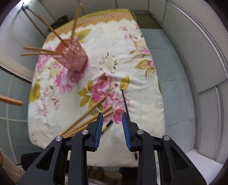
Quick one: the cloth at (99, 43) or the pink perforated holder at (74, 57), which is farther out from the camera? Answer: cloth
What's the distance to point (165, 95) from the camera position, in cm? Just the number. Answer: 51.1
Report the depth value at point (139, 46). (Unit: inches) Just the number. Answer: 10.5
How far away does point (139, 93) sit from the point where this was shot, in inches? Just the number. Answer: 9.0
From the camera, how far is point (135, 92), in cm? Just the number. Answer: 23.1
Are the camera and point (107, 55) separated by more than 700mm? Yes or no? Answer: No.
